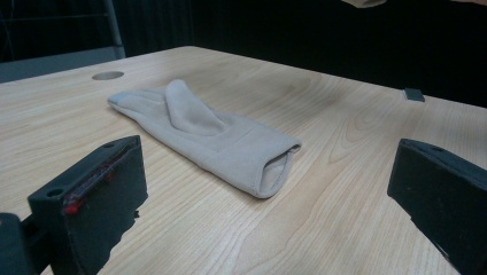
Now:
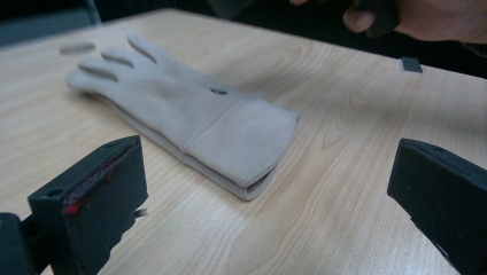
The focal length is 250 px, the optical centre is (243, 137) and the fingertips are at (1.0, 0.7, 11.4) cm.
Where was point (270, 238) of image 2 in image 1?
[279, 236]
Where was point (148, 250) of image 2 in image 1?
[166, 241]
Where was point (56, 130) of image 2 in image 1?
[88, 139]
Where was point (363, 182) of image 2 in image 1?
[367, 193]
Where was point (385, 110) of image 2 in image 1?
[389, 132]
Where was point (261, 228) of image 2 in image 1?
[270, 227]
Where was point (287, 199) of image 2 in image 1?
[295, 204]
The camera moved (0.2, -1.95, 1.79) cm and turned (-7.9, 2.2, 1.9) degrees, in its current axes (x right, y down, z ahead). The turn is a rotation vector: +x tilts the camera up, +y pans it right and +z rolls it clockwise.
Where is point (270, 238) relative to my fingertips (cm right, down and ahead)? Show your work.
Match in image 1: (279, 236)
Lens distortion: small
Corrected for the turn = (279, 236) rotated by (7.9, -2.2, -1.9) degrees = (270, 197)
Parallax in y = 197 - 238 = -41 px
Pixels from centre = 197 - 137 = 60 px
Depth = (focal length · move down - pixels from centre · move ahead) / parallax = (250 · (-1.95) - 60 · 1.79) / (-41) = (-487.5 - 107.4) / (-41) = -594.9 / (-41) = 14.5 cm
Right of the camera = (x - centre x) · depth / focal length = (270 - 243) · 14.5 / 250 = 1.6 cm
Down from the camera = (y - centre y) · depth / focal length = (238 - 137) · 14.5 / 250 = 5.9 cm
Offset = (right, down, depth) - fingertips = (1.6, 5.9, 14.5) - (1.0, 0.7, 11.4) = (0.6, 5.2, 3.1) cm
Between the fingers? no
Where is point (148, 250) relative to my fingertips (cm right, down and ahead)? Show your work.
Match in image 1: (166, 241)
Lens distortion: small
Corrected for the turn = (166, 241) rotated by (7.9, -2.2, -1.9) degrees = (162, 206)
Parallax in y = 206 - 250 = -44 px
Pixels from centre = 206 - 137 = 69 px
Depth = (focal length · move down - pixels from centre · move ahead) / parallax = (250 · (-1.95) - 69 · 1.79) / (-44) = (-487.5 - 123.51) / (-44) = -611.01 / (-44) = 13.9 cm
Right of the camera = (x - centre x) · depth / focal length = (148 - 243) · 13.9 / 250 = -5.3 cm
Down from the camera = (y - centre y) · depth / focal length = (250 - 137) · 13.9 / 250 = 6.3 cm
Offset = (right, down, depth) - fingertips = (-5.3, 6.3, 13.9) - (1.0, 0.7, 11.4) = (-6.3, 5.6, 2.5) cm
Between the fingers? no
